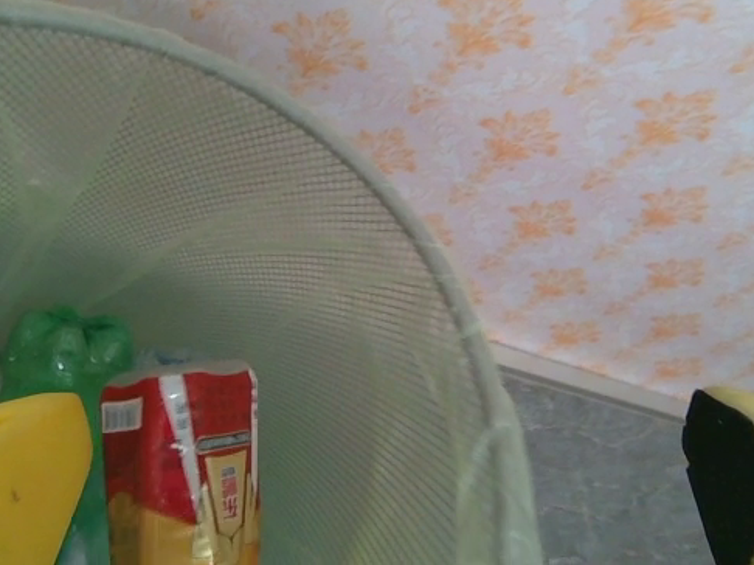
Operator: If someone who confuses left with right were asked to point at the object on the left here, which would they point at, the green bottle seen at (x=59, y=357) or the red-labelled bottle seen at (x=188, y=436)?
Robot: The red-labelled bottle.
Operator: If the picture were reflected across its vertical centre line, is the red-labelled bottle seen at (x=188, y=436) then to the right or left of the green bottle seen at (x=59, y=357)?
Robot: Left.
